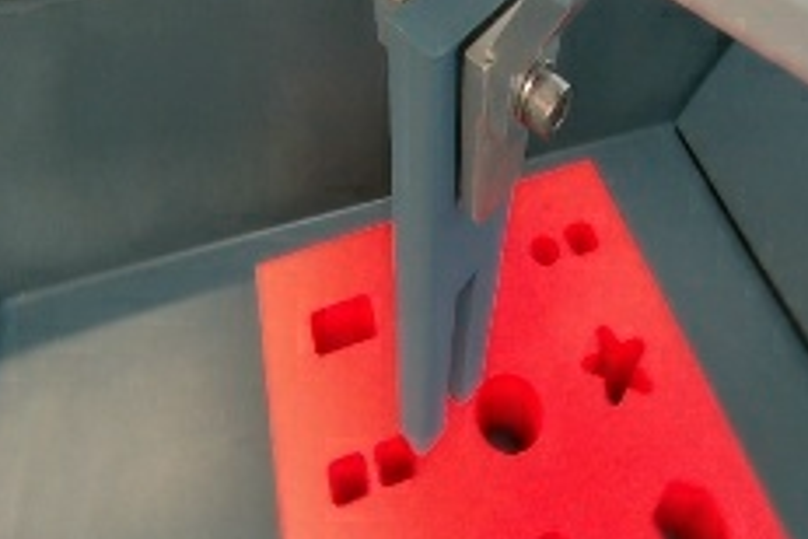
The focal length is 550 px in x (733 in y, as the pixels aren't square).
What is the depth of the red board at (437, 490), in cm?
27.9
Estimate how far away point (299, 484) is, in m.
0.27
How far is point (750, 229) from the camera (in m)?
0.40
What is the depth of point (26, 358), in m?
0.37
